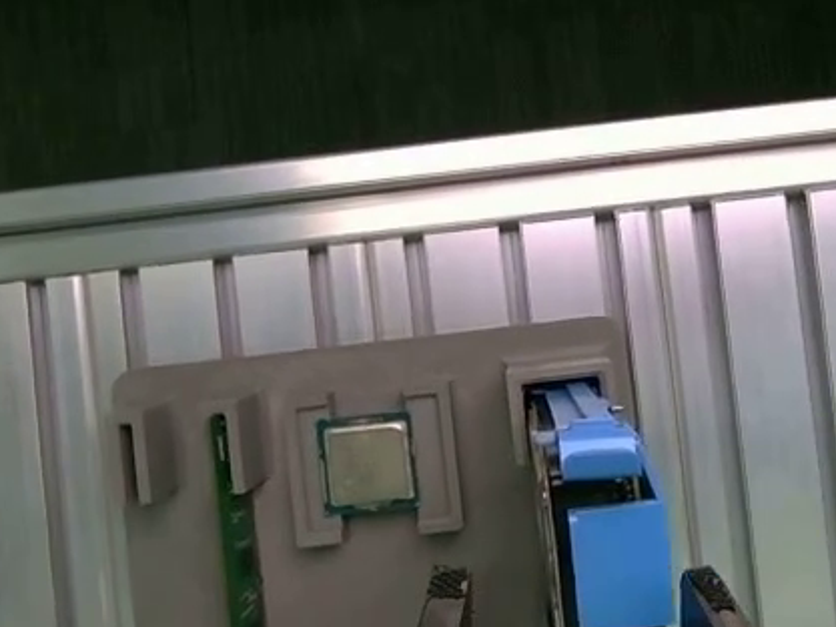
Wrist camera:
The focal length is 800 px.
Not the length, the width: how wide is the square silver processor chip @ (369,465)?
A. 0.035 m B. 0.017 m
A

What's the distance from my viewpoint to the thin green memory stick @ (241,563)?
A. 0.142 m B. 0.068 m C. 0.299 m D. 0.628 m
C

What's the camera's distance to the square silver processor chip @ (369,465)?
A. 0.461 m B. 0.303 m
B

